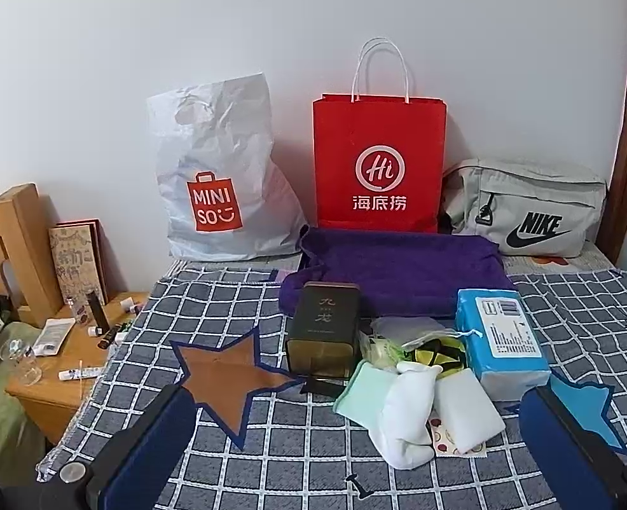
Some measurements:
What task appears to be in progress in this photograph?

Possibly sorting or packing household items

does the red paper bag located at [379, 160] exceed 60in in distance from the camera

No.

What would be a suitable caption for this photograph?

Assorted bags and household items on a bed

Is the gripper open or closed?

Open

